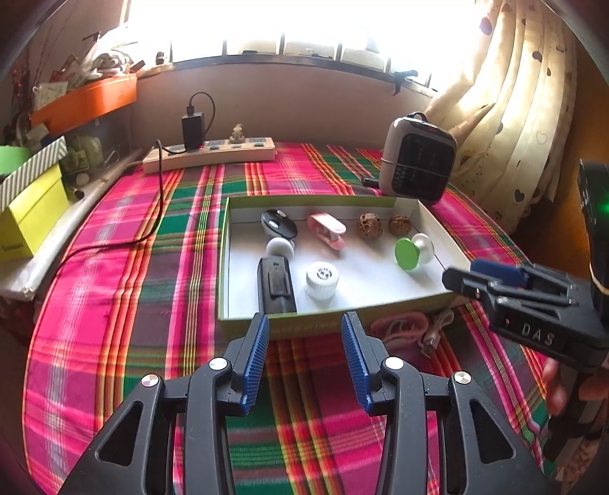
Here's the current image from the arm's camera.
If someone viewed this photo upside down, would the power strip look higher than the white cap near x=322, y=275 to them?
no
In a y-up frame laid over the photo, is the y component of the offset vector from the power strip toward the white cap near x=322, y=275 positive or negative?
negative
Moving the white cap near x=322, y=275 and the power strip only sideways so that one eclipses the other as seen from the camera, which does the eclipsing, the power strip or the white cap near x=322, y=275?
the white cap
